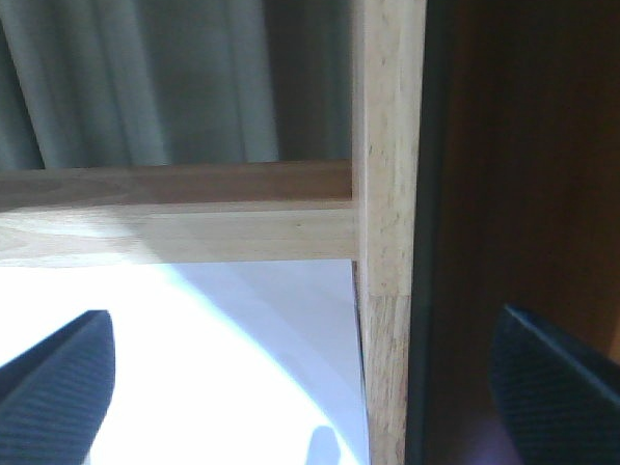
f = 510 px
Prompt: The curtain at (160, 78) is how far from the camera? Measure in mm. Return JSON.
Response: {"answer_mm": 609}

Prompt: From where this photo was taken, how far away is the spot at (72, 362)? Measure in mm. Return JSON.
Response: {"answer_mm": 91}

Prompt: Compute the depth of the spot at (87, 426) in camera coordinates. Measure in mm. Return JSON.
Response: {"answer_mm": 96}

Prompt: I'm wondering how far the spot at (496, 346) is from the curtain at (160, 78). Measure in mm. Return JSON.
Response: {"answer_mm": 581}

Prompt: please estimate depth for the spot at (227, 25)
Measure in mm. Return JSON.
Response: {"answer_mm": 582}

